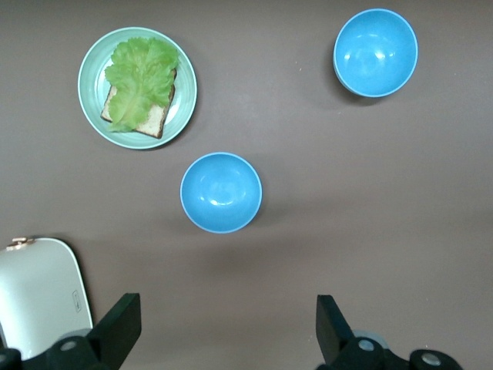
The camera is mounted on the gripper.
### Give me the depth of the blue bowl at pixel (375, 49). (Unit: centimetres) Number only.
50.9

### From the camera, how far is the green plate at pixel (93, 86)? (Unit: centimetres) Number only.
50.6

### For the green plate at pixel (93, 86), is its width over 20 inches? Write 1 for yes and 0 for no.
0

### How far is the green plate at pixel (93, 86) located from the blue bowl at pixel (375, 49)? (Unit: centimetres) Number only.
48.7

